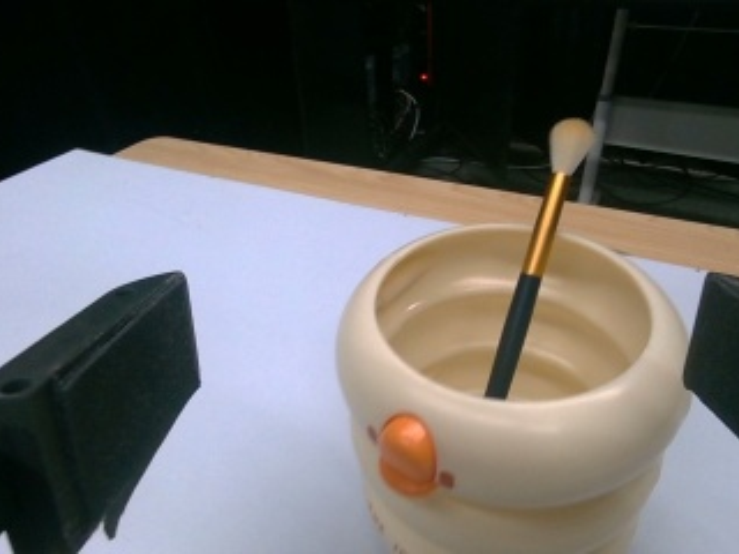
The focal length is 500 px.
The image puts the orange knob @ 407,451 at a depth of 4.6 in.
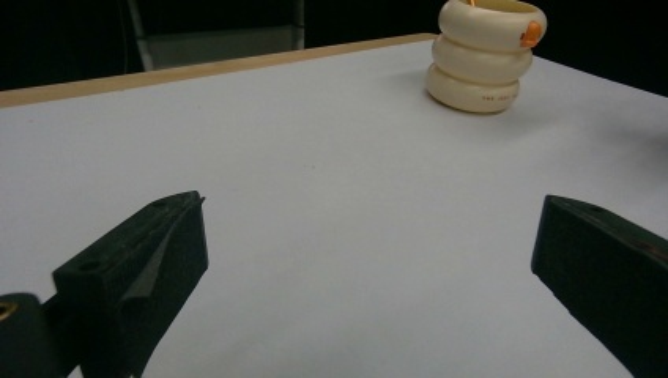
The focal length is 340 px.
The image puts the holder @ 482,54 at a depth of 12.9 in.
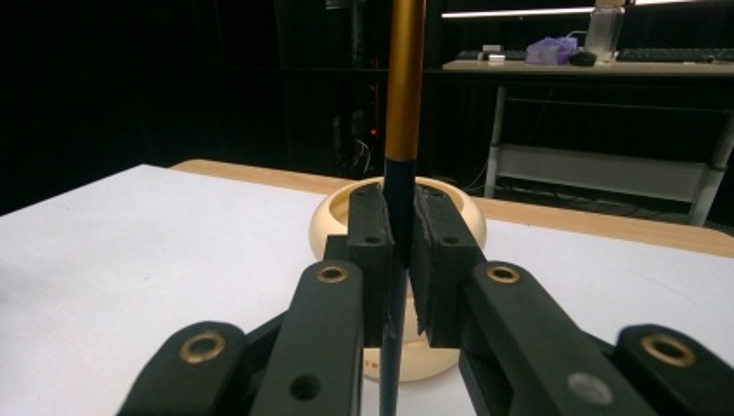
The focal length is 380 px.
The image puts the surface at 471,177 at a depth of 71.4 in.
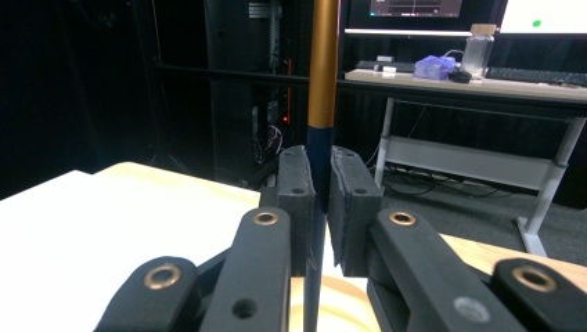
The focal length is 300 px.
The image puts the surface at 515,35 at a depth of 49.6 in.
